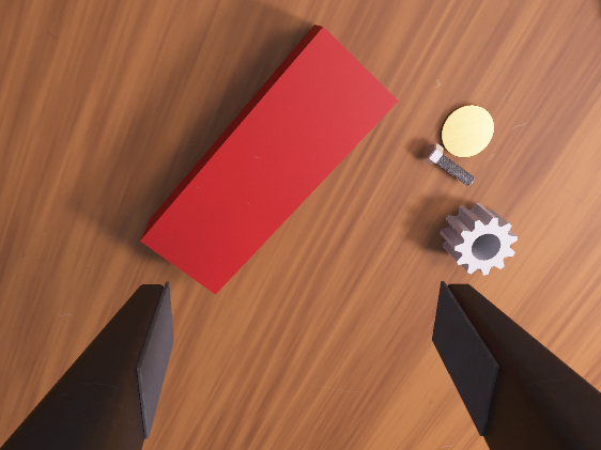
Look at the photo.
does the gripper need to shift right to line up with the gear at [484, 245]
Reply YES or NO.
YES
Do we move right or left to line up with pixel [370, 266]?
right
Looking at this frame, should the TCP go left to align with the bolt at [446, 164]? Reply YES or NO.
NO
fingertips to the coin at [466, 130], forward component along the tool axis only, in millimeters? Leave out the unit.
112
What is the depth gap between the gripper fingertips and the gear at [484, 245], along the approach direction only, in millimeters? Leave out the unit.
107
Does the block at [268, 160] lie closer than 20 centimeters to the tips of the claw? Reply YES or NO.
YES
